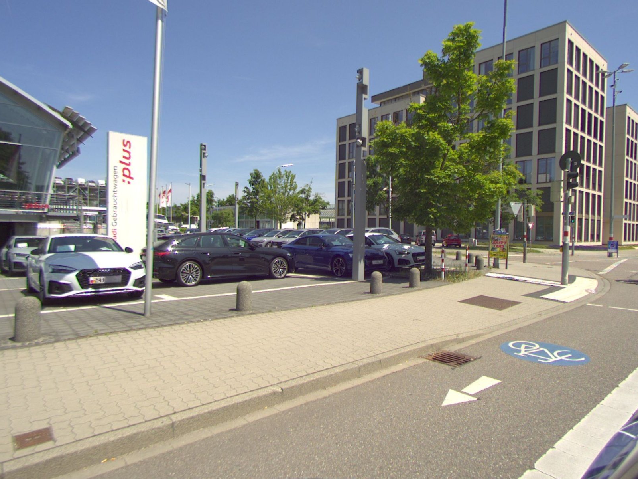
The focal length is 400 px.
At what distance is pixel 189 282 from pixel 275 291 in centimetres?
282

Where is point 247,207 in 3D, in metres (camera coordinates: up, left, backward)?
(4.09, 9.56, -52.60)

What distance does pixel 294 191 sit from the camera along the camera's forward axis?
37078 mm

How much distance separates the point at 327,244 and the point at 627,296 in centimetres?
803

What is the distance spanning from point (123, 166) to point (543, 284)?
42.0 feet

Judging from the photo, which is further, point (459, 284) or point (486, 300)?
point (459, 284)

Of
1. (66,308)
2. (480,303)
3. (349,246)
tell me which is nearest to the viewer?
(66,308)

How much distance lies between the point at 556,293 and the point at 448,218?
371 centimetres

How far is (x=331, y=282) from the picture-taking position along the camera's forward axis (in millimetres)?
10680

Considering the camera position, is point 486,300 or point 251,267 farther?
point 251,267

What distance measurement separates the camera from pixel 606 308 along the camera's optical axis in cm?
777

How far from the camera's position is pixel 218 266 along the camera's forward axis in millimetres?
11013

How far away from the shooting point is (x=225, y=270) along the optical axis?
439 inches

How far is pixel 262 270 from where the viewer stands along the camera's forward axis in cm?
1201

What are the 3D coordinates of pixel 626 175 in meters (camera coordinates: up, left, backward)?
(10.25, -51.27, -66.77)

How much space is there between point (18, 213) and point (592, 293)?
23514mm

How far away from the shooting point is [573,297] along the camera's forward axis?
919 cm

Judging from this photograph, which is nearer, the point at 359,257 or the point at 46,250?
the point at 46,250

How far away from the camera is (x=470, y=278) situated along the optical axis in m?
11.2

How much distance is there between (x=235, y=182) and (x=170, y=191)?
34.6 m

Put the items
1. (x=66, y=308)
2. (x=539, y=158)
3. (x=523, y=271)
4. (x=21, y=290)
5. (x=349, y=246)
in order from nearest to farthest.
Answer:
1. (x=66, y=308)
2. (x=21, y=290)
3. (x=349, y=246)
4. (x=523, y=271)
5. (x=539, y=158)

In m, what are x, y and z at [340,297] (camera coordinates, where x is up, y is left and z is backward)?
(-1.13, -0.43, -8.07)

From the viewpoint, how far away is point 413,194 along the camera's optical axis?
12737mm
